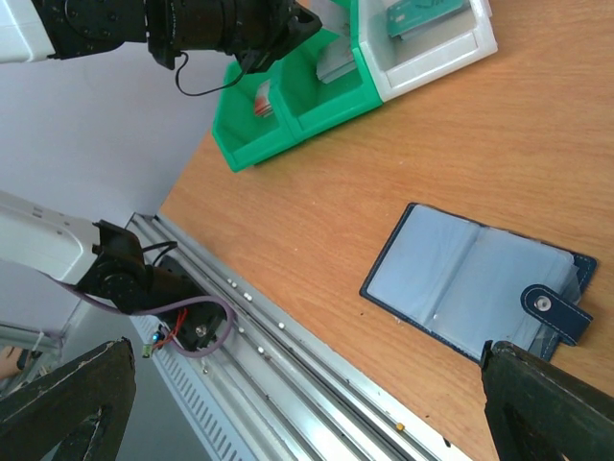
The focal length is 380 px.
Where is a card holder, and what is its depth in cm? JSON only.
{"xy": [451, 274], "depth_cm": 30.7}
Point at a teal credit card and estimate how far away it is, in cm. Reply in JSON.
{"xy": [408, 14], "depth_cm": 45.8}
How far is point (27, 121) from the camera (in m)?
0.61
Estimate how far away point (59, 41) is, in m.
0.29
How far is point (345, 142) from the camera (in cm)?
46.6
